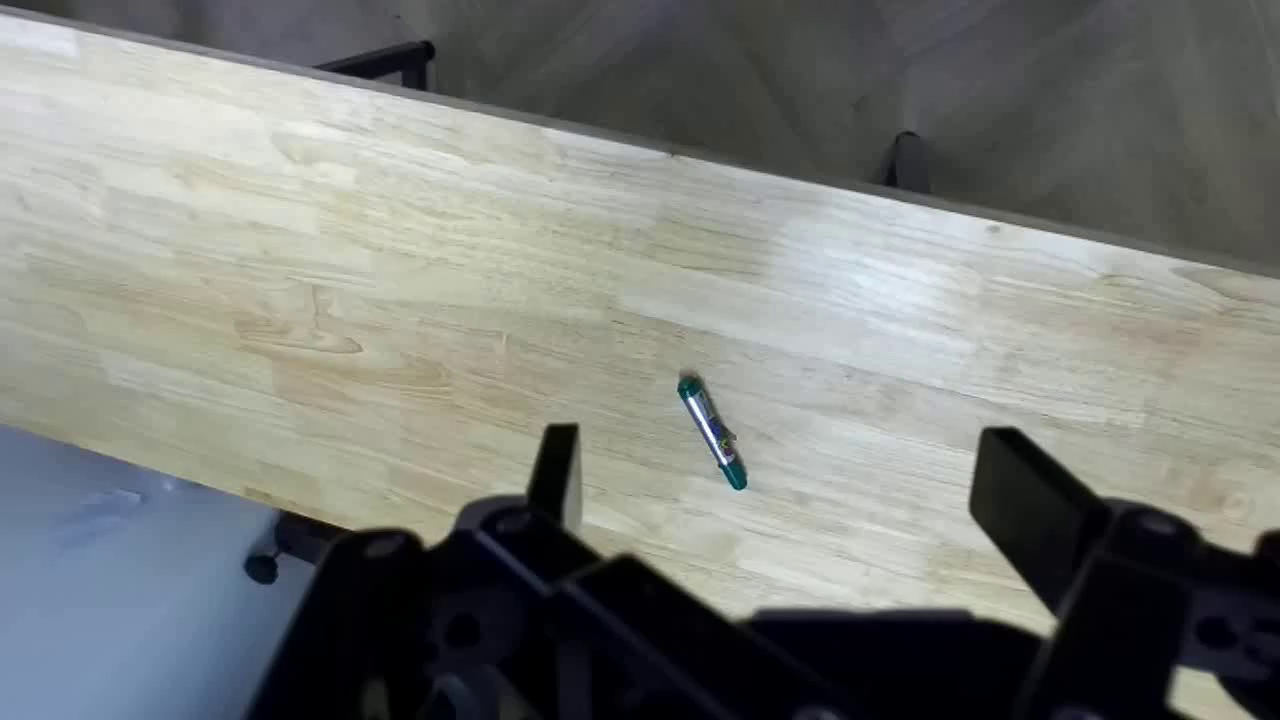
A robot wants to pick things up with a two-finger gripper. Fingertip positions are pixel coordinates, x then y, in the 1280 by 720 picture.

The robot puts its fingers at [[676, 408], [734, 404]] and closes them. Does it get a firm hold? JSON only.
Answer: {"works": true}

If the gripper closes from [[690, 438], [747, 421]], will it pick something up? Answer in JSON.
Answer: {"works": true}

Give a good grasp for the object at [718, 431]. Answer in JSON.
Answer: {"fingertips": [[691, 440], [743, 413]]}

